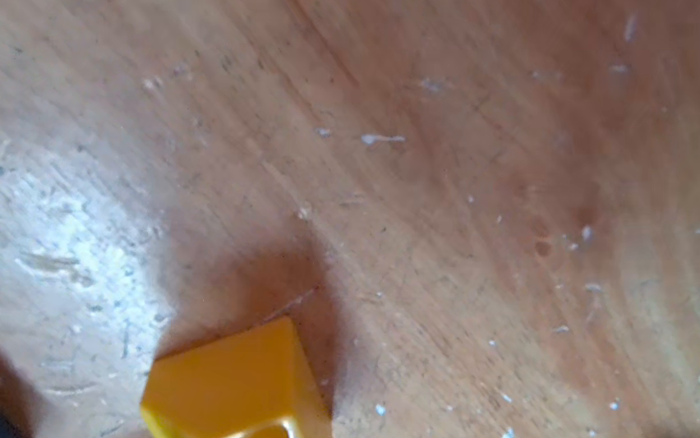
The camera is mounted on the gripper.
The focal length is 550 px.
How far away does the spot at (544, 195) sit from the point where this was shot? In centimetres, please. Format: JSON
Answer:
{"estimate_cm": 12}
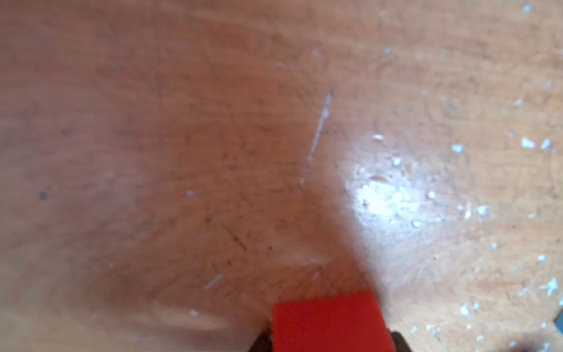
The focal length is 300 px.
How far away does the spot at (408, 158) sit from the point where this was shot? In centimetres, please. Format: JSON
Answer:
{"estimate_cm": 7}
